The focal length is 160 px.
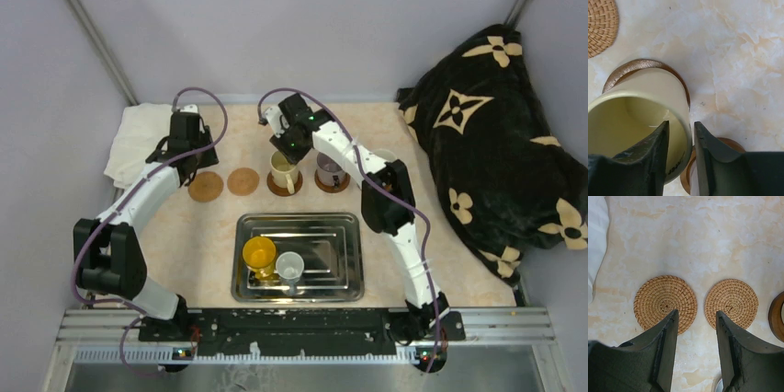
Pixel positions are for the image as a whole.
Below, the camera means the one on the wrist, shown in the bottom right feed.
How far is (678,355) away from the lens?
286 millimetres

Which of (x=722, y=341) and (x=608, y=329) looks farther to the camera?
(x=608, y=329)

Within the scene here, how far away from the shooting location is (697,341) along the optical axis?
0.939ft

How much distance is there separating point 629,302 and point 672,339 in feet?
0.607

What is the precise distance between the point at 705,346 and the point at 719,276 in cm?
13.0

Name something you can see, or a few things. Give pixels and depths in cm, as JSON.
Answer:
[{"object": "bench", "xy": [727, 236], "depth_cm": 28.4}]

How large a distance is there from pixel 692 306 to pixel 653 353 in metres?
0.210

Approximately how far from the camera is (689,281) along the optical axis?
0.284m

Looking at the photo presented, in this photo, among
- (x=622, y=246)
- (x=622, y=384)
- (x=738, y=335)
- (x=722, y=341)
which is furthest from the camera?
(x=622, y=246)

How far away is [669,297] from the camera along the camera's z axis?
0.915ft

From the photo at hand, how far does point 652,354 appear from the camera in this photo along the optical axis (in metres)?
0.070

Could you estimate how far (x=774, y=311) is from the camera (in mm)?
280

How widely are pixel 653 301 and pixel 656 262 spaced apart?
0.222 feet

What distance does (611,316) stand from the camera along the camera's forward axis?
11.09 inches

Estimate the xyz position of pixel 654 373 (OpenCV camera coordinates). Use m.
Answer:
(-0.014, 0.036, 0.073)

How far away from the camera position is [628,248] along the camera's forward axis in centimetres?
28.0

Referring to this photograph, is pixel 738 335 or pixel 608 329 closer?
pixel 738 335

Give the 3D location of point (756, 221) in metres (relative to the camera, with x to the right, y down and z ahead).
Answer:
(0.130, -0.133, 0.285)
